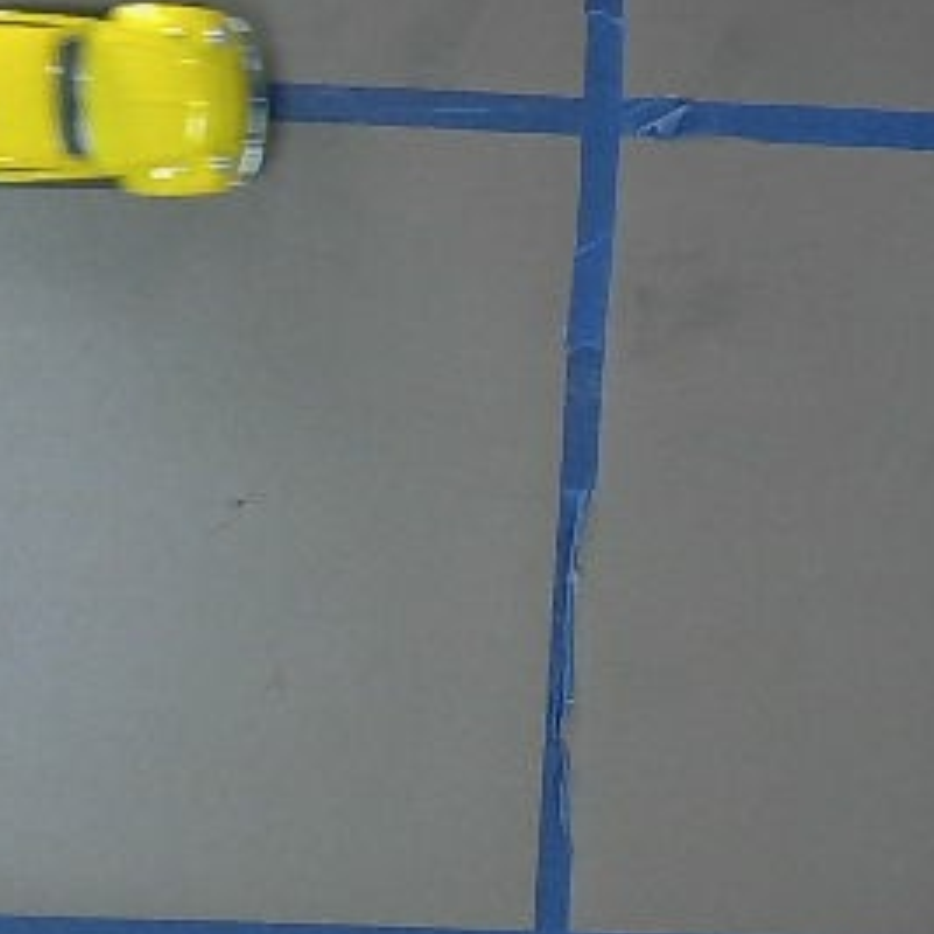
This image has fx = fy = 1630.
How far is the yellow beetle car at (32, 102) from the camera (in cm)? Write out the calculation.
Real size ≈ 4.3 cm
Edges: (31, 182), (34, 10)
Apparent size = sqrt((34 - 31)^2 + (182 - 10)^2) = 172 px
Depth = focal length * real size / apparent size = 1630 * 4.3 / 172 = 40.8 cm
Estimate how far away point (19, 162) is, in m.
0.405
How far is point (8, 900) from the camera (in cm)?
47.0
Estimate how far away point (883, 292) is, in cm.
44.4
